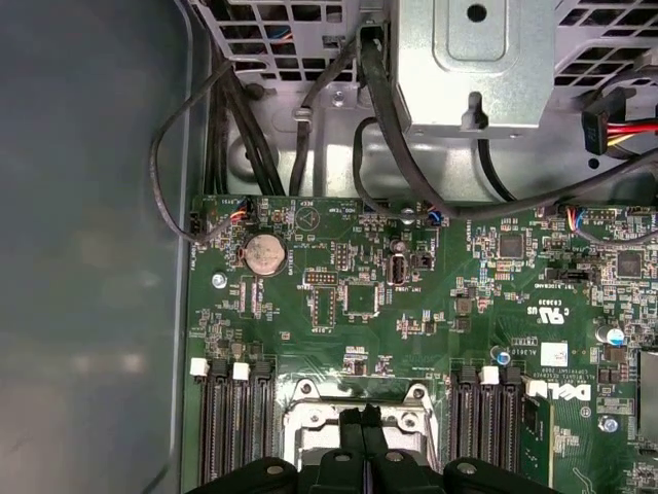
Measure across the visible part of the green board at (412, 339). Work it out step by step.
Physical span: about 22.4 cm
Edge pixels: (188, 321), (636, 358)
Apparent span = sqrt((636 - 188)^2 + (358 - 321)^2) = 450 px
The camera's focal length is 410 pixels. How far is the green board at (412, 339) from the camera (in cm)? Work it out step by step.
Distance from the camera = focal length * physical span / apparent span = 410 * 22.4 / 450 = 20.4 cm
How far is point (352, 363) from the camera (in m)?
0.20
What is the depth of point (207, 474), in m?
0.20
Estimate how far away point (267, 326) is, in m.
0.21
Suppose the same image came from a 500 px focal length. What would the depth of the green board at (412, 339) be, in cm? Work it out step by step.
Distance from the camera = focal length * physical span / apparent span = 500 * 22.4 / 450 = 24.9 cm
